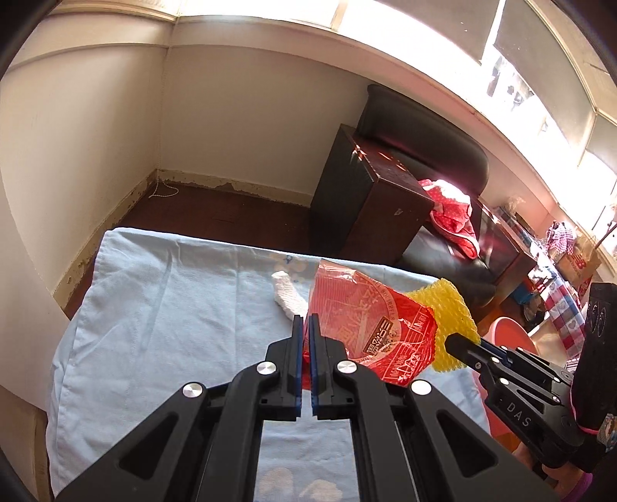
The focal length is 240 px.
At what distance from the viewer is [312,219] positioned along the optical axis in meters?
1.20

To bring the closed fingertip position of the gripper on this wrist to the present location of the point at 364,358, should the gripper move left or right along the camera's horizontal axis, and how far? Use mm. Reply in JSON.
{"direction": "right", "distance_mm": 34}

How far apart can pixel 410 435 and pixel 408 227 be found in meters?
0.61

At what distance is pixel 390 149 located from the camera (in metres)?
0.91

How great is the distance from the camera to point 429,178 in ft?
3.09

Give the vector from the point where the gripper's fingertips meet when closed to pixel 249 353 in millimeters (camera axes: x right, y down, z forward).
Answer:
(-55, 54, 87)

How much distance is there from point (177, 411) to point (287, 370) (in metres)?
0.04

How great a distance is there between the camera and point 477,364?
0.421ft

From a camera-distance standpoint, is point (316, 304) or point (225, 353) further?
point (225, 353)

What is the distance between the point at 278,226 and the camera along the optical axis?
3.891 ft

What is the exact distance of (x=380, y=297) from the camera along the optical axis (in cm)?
15.0

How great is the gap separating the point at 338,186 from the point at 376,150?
202mm

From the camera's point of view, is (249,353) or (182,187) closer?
(249,353)

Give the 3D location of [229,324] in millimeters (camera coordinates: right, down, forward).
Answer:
(-79, 65, 232)

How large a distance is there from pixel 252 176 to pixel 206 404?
132.0cm

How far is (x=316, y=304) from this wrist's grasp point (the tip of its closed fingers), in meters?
0.02

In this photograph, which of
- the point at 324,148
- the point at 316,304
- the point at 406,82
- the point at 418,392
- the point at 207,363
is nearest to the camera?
the point at 418,392

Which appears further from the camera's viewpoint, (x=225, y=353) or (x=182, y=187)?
(x=182, y=187)

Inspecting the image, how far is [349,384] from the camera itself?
2.88 inches

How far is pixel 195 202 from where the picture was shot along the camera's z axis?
1130 mm

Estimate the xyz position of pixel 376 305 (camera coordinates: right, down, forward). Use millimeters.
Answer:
(45, 28, 147)

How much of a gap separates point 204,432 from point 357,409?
4.9 cm

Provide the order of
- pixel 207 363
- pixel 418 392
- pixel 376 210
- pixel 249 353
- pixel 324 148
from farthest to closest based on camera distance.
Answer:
pixel 324 148 → pixel 376 210 → pixel 249 353 → pixel 207 363 → pixel 418 392

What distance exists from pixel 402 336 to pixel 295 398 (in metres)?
0.09

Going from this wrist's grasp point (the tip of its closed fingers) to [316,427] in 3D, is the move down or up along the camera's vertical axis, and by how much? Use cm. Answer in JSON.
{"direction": "down", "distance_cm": 11.8}

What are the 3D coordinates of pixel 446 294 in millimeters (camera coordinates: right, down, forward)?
(112, 26, 164)

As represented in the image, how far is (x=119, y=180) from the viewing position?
79.4 centimetres
